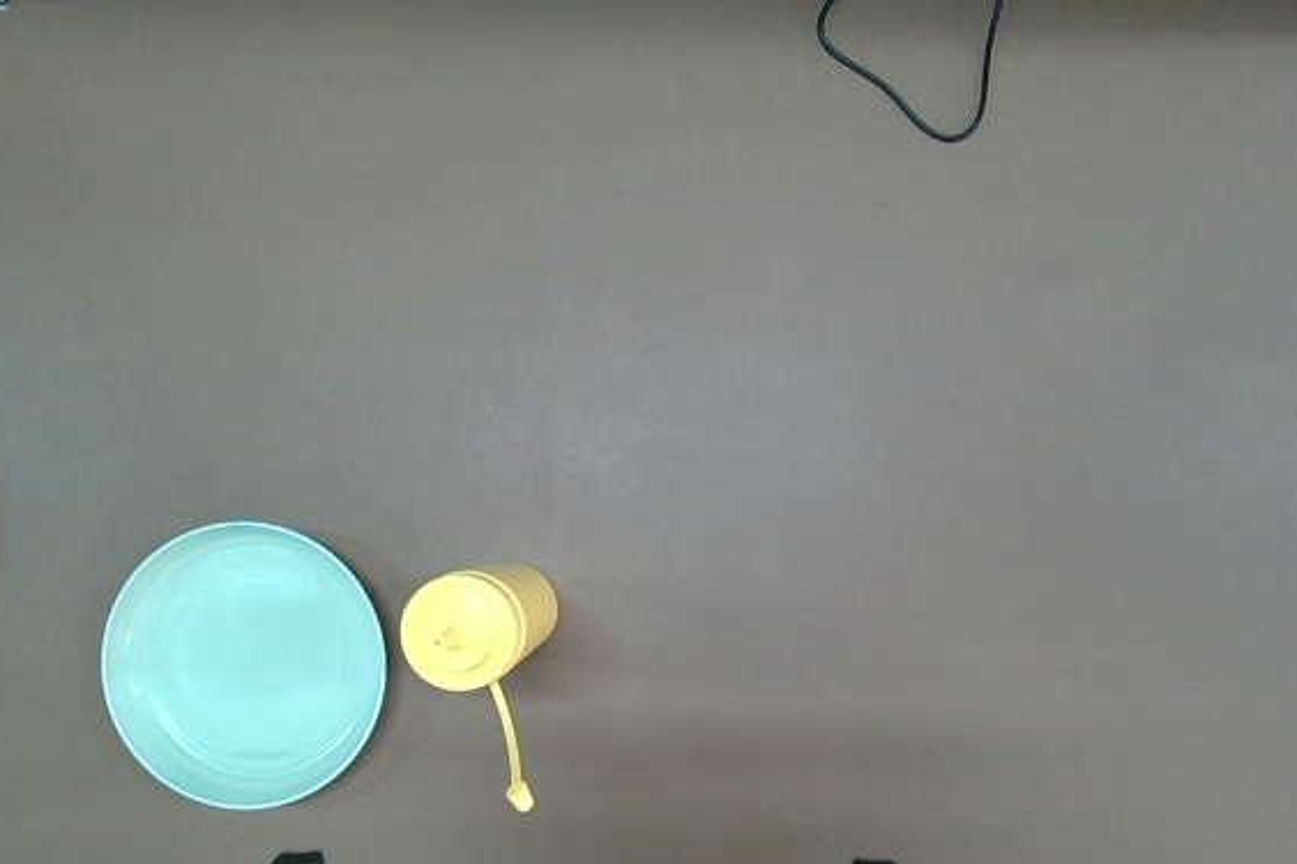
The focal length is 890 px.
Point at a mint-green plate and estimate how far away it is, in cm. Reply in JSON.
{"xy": [243, 643], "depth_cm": 62.5}
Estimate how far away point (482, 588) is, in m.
0.465
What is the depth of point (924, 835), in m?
0.625
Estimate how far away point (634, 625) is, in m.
0.626
